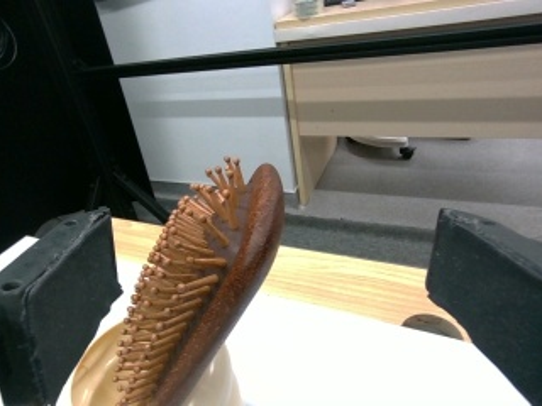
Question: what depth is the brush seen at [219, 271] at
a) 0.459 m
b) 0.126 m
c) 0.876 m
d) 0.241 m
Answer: b) 0.126 m

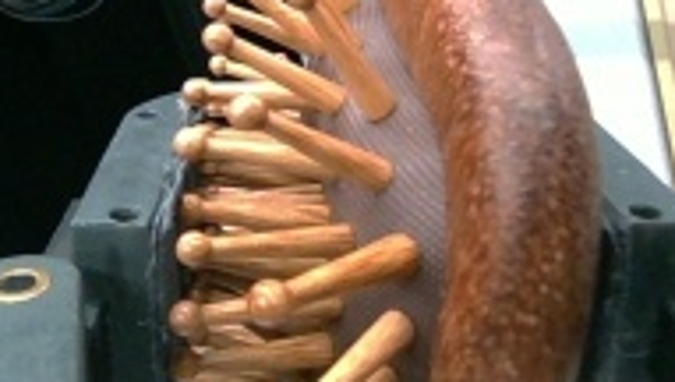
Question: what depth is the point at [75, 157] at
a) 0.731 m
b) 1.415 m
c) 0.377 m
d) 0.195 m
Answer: b) 1.415 m

